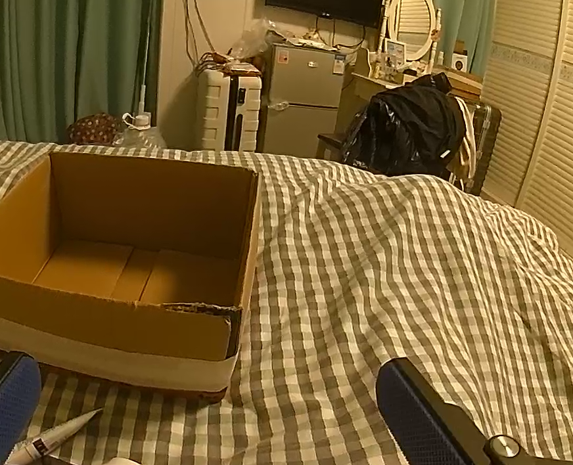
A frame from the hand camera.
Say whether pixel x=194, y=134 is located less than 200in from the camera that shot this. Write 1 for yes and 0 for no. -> 1
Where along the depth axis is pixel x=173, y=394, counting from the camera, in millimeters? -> Approx. 278mm.
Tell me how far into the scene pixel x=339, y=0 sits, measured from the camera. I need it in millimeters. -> Approx. 2057mm.
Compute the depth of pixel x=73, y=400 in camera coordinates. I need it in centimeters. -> Approx. 26cm.
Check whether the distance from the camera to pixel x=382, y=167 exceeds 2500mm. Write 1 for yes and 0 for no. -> 0
